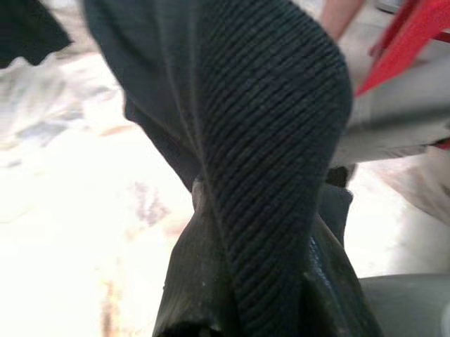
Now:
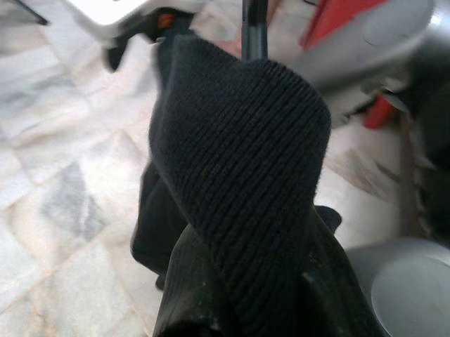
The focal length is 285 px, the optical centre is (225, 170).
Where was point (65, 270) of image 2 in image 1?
[126, 248]
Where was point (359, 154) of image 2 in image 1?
[424, 173]
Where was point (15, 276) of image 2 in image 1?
[86, 246]
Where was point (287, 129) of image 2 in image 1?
on the gripper
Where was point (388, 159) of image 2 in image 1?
out of view
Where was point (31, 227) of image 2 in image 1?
[101, 206]
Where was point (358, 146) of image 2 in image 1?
[423, 165]
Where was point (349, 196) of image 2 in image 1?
[408, 215]
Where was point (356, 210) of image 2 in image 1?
[414, 232]
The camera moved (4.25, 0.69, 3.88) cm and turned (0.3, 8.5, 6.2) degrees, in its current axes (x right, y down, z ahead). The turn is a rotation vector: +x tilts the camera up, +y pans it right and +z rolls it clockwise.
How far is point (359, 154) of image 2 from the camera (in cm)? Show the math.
Same point in image 1: (424, 173)
Lens distortion: small
Without the rotation = (424, 173) rotated by (-0.3, -8.5, -6.2) degrees = (366, 157)
Disparity in x = 366 - 359 = 7 px, too small to triangulate
Depth by eye ≈ 92.6 cm
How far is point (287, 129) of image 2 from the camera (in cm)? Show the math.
Same point in image 1: it moves with the camera, so can't triangulate
Depth by eye ≈ 5.7 cm
